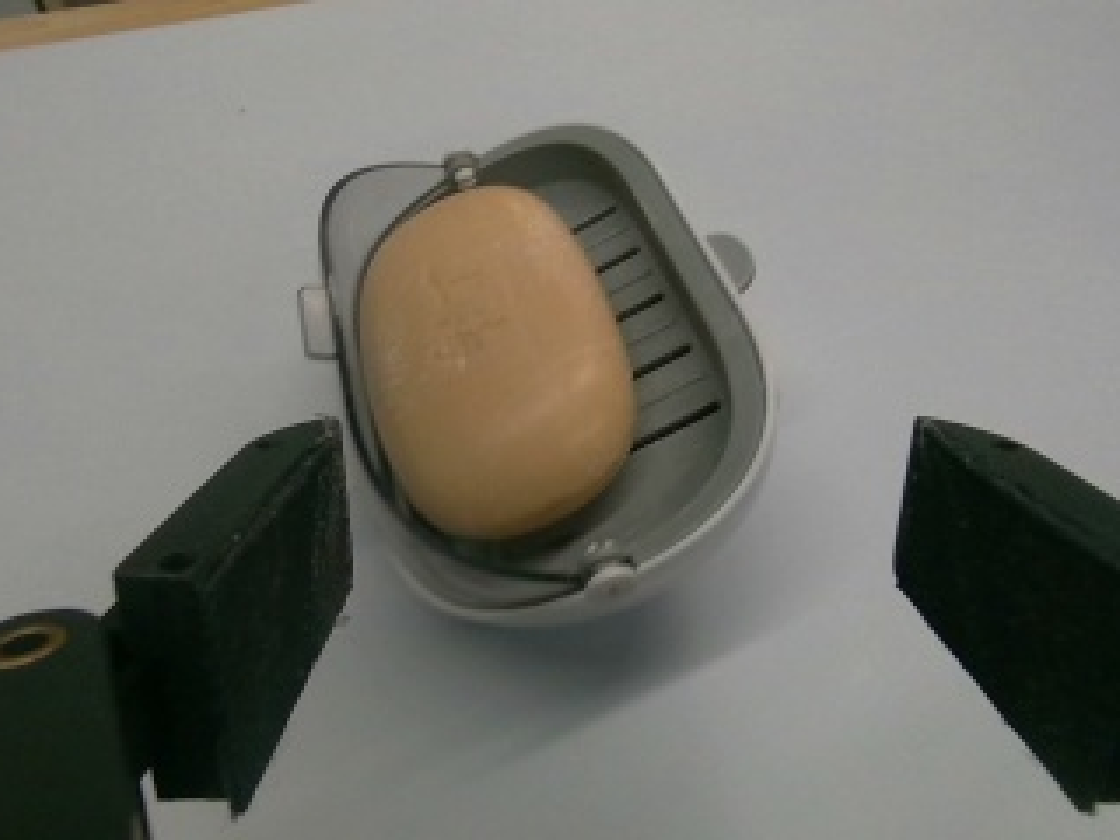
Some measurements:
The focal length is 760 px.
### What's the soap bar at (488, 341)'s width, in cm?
5.4 centimeters

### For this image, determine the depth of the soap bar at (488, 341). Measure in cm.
15.7 centimeters

